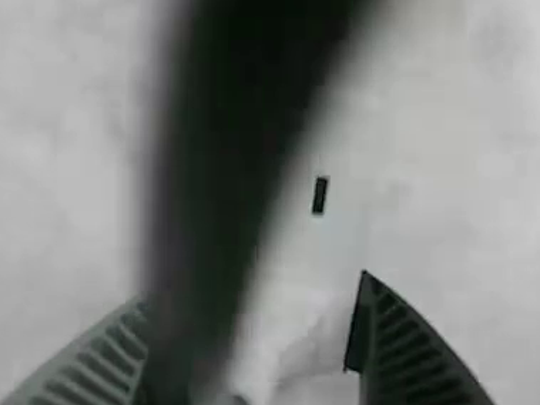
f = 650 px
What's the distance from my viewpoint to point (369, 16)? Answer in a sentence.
The scene depth at point (369, 16) is 0.107 m.
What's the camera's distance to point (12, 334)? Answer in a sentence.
From the viewpoint of this photo, point (12, 334) is 0.129 m away.
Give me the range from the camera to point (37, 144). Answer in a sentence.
By my estimate, point (37, 144) is 0.115 m from the camera.
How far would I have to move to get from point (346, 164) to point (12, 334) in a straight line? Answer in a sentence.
The real-world distance between point (346, 164) and point (12, 334) is approximately 0.074 m.
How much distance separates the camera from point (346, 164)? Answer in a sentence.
Point (346, 164) appears at a camera distance of 0.117 m.
